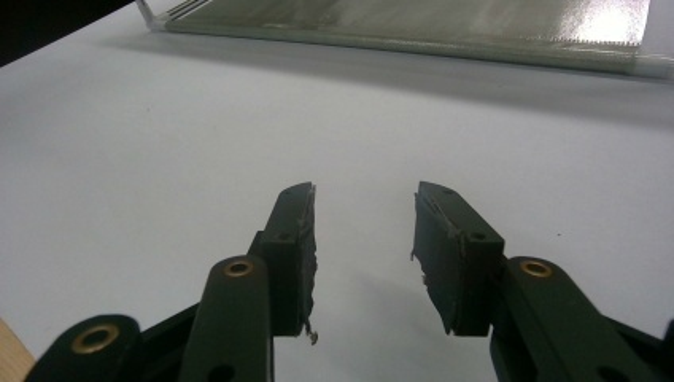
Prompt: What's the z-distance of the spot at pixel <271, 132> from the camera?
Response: 217 mm

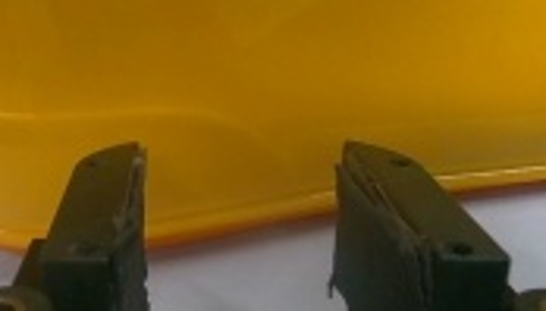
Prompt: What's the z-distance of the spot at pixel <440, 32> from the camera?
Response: 132 mm

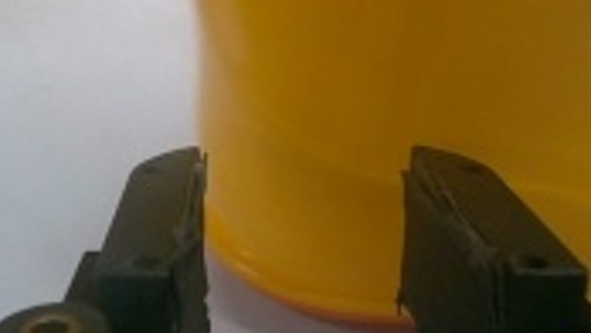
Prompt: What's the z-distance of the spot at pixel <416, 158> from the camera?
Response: 102 mm

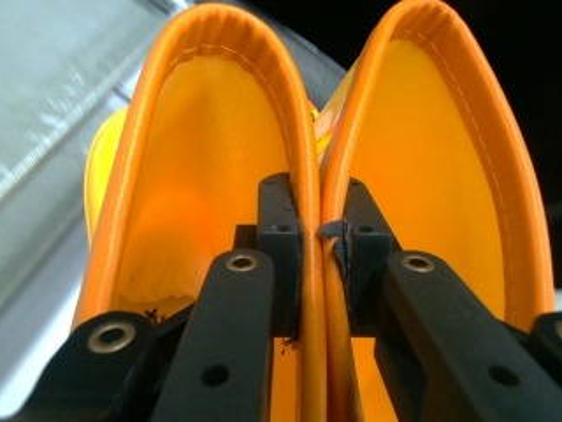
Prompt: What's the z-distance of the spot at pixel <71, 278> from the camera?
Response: 407 mm

